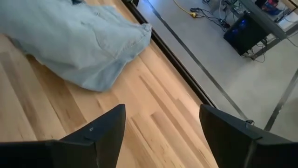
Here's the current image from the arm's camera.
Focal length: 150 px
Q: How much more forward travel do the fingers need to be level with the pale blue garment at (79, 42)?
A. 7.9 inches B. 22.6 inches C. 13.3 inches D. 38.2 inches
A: A
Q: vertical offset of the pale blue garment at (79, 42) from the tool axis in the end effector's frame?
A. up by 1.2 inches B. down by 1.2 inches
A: A
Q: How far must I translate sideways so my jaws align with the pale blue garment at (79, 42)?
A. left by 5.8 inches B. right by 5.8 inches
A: A
